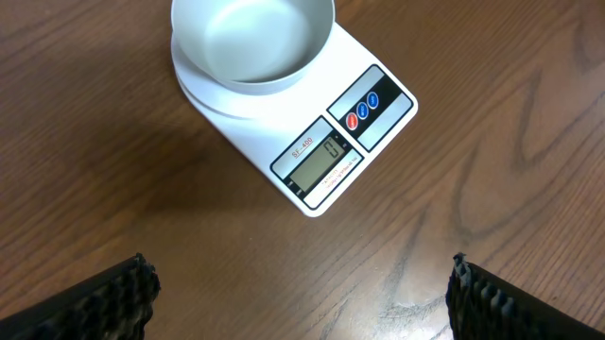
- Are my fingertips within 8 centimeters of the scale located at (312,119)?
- No
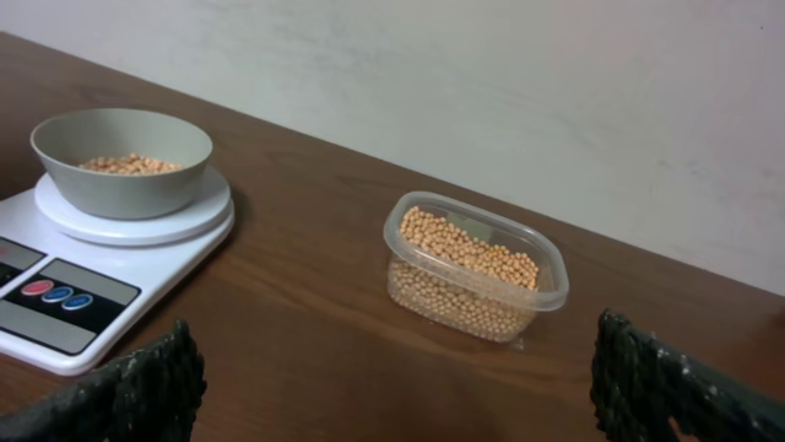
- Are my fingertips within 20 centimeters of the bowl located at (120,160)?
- No
